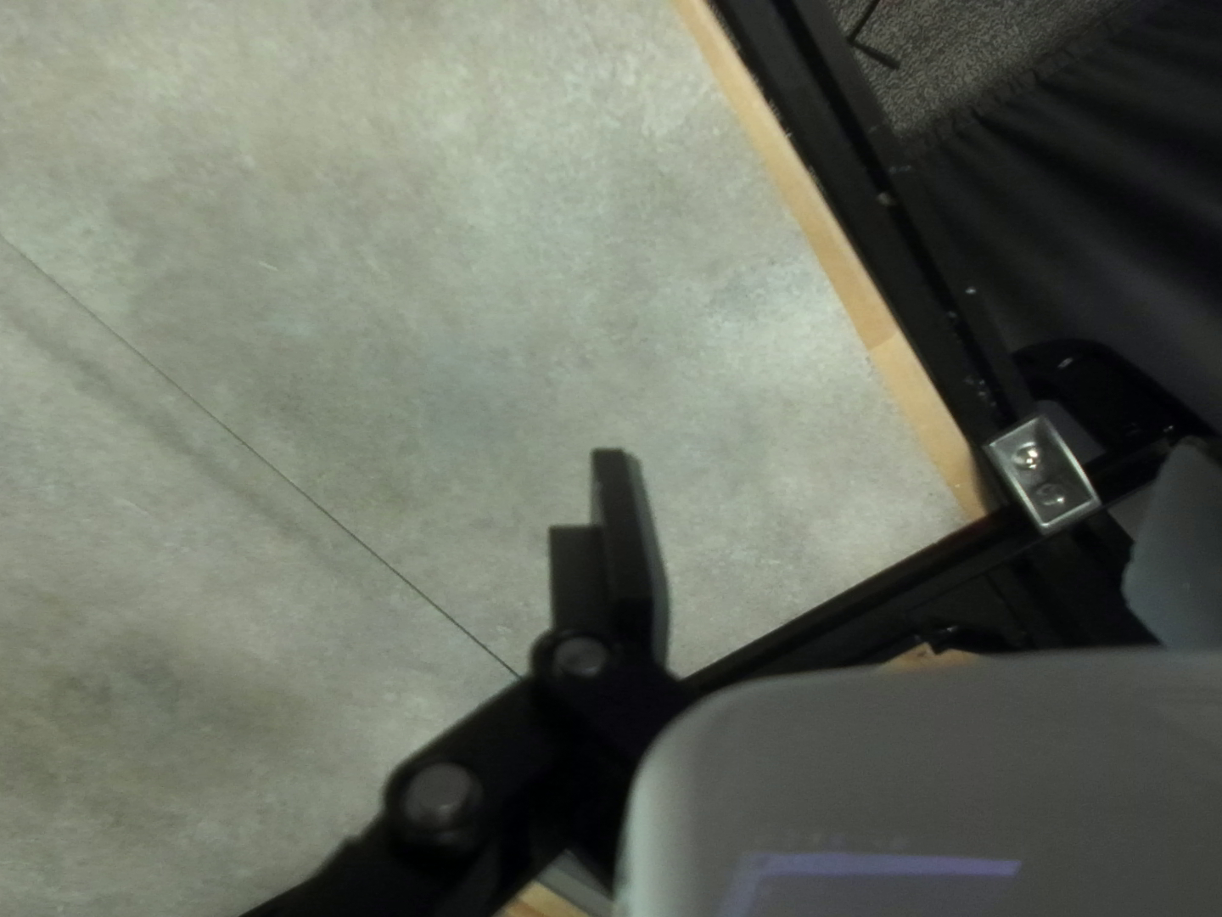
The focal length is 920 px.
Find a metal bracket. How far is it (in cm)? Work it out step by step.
Pixel: (1039, 469)
Edge pixels: (1011, 427), (1074, 522)
Apparent size = √((1074 - 1011)² + (522 - 427)²) = 114 px
True size ≈ 3.5 cm
Depth = focal length · true size / apparent size = 920 · 3.5 / 114 = 28.2 cm
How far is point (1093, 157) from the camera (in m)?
0.84
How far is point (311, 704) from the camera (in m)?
0.34
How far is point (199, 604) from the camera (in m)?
0.31
